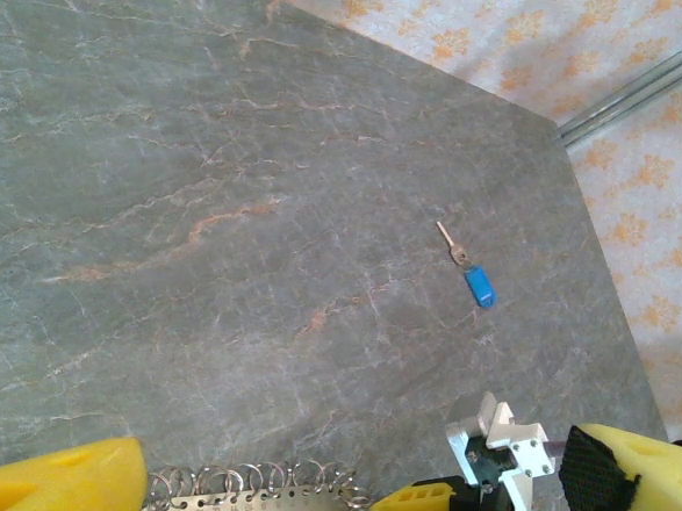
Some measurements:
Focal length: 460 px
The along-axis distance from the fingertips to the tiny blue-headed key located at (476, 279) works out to 0.373 m.
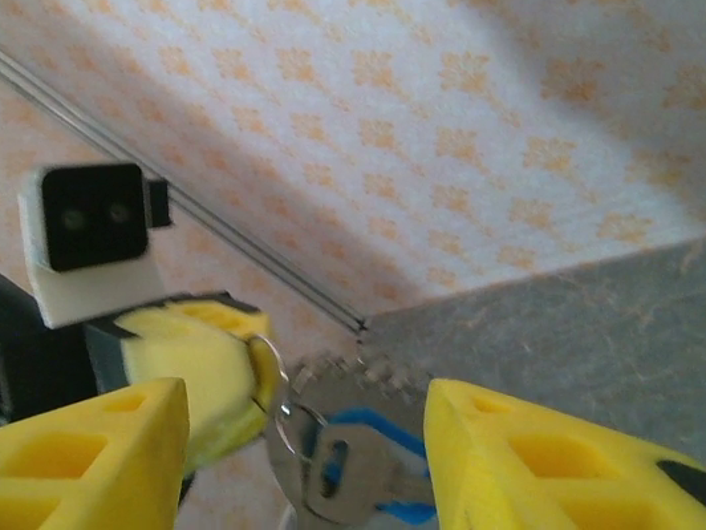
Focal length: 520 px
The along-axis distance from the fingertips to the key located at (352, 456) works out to 0.029 m.
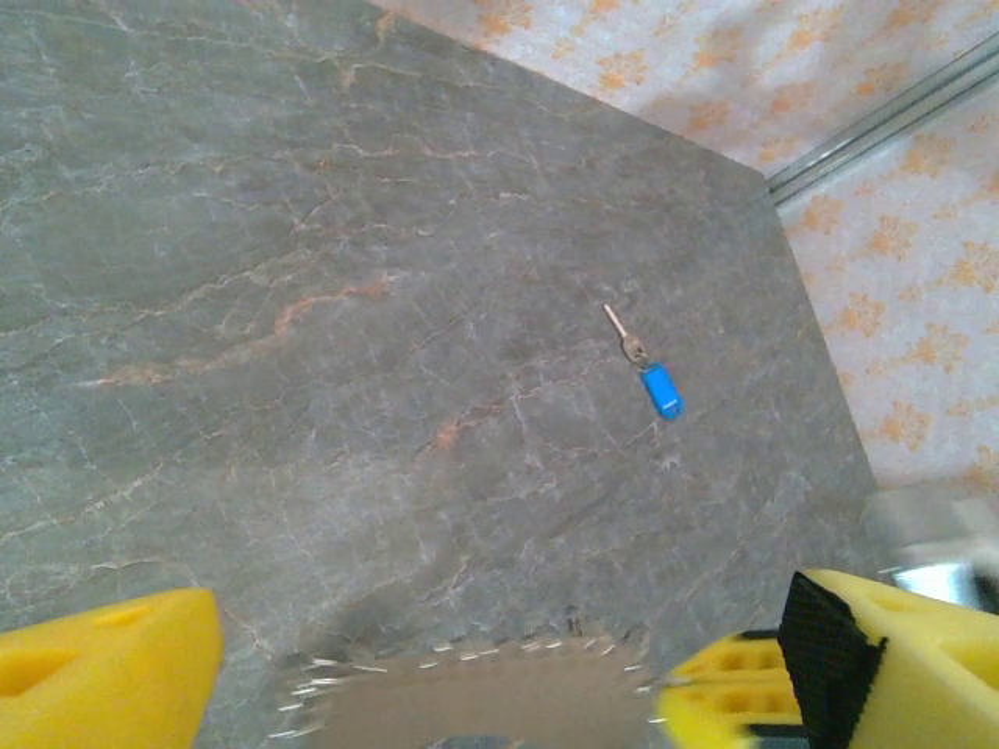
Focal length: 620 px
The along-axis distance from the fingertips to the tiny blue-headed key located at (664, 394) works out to 0.371 m.
